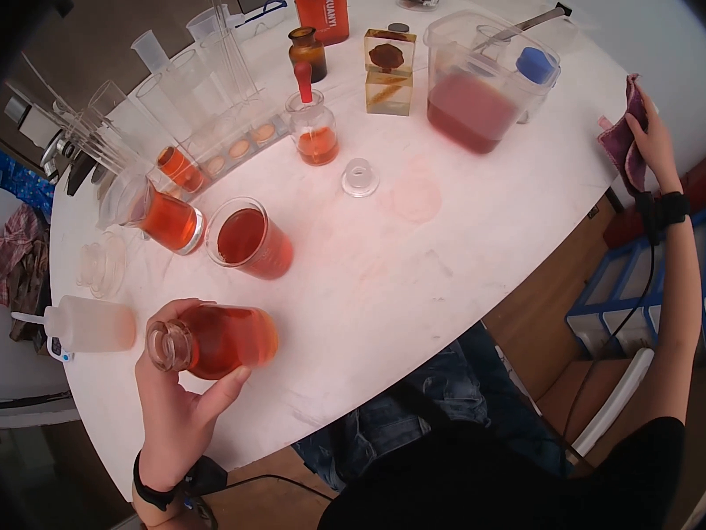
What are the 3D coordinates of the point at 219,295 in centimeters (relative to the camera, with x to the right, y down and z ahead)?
(-13.8, 3.1, 25.5)

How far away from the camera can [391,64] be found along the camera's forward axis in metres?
0.229

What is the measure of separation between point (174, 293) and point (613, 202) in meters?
1.892

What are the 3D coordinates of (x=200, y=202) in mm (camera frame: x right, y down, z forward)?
(-182, -75, 280)

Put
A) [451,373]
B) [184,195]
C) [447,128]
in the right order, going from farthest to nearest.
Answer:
[451,373] > [184,195] > [447,128]

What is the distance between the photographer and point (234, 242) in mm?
229

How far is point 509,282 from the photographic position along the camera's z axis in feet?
0.758

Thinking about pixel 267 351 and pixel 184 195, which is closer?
pixel 267 351

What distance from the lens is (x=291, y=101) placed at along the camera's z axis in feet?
0.679

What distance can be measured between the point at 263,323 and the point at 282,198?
134 mm

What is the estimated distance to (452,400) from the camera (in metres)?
0.333

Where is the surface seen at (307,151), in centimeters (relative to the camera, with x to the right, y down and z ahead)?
(-4.8, -11.8, 26.3)

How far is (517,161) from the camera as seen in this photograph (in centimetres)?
26.1

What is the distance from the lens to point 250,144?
286 millimetres

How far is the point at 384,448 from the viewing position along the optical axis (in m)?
0.291

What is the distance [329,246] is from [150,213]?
0.177 metres

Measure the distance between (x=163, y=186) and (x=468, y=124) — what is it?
345mm

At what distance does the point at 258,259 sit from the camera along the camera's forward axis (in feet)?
0.630

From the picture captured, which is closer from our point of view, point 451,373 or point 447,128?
point 447,128

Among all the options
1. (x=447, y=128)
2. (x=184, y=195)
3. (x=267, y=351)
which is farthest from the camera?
(x=184, y=195)

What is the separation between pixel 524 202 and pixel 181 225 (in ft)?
1.245

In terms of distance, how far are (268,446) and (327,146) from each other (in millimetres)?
307

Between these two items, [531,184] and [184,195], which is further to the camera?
[184,195]
